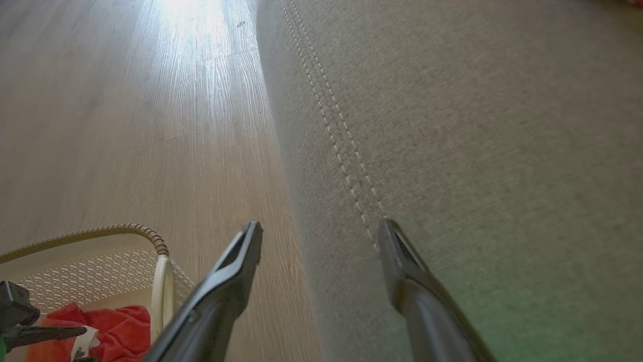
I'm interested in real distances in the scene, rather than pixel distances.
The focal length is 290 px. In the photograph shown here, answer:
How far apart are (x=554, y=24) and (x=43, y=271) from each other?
1.749 feet

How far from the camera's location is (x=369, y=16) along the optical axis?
0.166m

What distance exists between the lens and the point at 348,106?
0.145 m

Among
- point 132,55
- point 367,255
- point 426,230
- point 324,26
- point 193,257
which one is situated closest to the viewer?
point 367,255

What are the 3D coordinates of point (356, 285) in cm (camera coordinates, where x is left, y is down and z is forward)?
(-1.0, 3.0, 8.3)

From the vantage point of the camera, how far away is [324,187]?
140mm

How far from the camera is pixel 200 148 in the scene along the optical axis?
0.600 m

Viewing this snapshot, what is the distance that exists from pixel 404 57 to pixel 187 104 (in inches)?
26.11

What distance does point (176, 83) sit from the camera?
74.4 cm

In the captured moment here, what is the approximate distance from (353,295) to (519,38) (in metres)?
0.129

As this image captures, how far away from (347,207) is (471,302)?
2.22 inches

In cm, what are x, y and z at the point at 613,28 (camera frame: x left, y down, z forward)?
(-12.1, -6.3, 11.6)

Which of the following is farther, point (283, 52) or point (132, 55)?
point (132, 55)

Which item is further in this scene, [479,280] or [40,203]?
[40,203]

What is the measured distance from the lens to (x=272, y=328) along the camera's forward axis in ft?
1.301

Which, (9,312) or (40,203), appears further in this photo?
(40,203)

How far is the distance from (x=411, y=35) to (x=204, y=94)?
66.2cm

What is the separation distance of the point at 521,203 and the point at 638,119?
0.173 feet

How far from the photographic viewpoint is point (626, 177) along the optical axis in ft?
0.288

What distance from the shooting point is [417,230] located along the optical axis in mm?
105

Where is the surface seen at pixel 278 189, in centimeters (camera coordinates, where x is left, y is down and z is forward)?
(7.8, 1.6, 53.0)

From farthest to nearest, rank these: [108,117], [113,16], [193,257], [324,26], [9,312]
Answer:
[113,16] → [108,117] → [193,257] → [9,312] → [324,26]

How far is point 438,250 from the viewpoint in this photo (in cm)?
9.9
